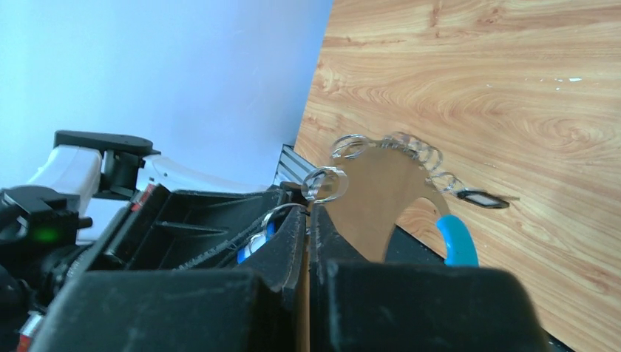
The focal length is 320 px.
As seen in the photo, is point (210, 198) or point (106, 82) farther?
point (106, 82)

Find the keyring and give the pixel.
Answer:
(340, 183)

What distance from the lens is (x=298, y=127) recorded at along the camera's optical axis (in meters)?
0.80

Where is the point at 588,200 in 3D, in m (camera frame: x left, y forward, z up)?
(-0.227, 0.258, -0.020)

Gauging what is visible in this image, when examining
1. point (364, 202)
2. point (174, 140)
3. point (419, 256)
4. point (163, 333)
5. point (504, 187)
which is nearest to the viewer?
point (163, 333)

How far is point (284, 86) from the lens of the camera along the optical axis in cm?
75.2

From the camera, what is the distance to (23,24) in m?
0.53

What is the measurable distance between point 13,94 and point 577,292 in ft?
2.76

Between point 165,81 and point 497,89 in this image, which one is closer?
point 497,89

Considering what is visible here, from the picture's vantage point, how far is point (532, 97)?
305 millimetres

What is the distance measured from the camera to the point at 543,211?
286 mm

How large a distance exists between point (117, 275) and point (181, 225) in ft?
0.53

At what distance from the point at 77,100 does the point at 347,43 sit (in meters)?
0.53

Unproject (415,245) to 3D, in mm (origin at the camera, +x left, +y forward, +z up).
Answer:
(-134, 406, -89)

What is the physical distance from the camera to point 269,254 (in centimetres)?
8.7

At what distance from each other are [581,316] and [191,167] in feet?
2.30

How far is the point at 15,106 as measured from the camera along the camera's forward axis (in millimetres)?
563

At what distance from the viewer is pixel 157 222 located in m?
0.19
